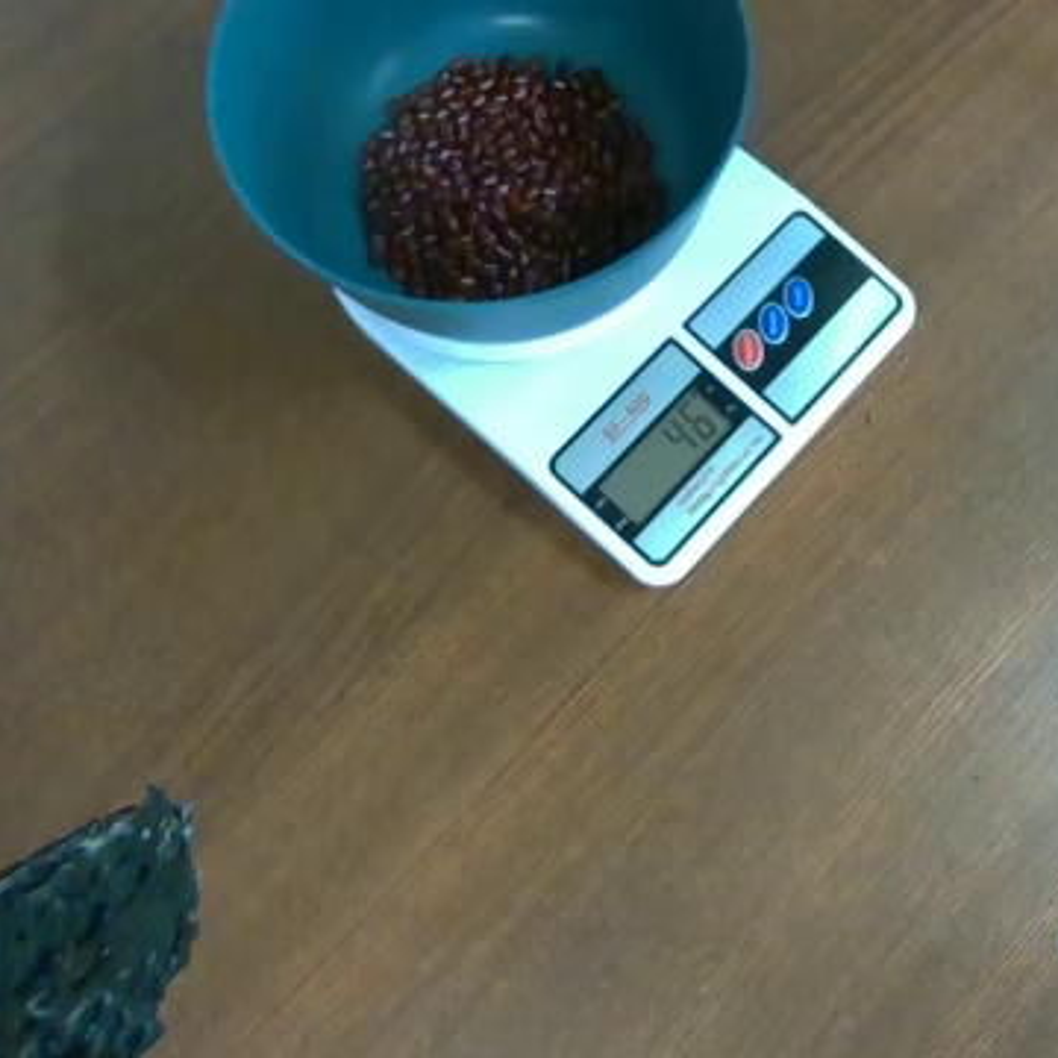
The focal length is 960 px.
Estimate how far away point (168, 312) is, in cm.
38.7
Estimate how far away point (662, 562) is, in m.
0.340
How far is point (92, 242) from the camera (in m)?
0.396
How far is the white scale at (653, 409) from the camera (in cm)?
37.6
